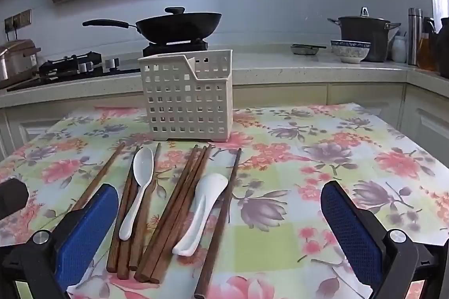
0.37 m wide hole, the white perforated utensil basket pass or not
[A] No
[B] Yes
[B] Yes
For this image, determine the depth of the white perforated utensil basket.
[A] 0.203 m
[B] 0.388 m
[B] 0.388 m
At what distance from the camera does the flowered cloth appear?
[A] 0.096 m
[B] 0.142 m
[B] 0.142 m
How far into the scene is the white spoon handle located at (127, 224), counting from the camera?
[A] 0.205 m
[B] 0.422 m
[A] 0.205 m
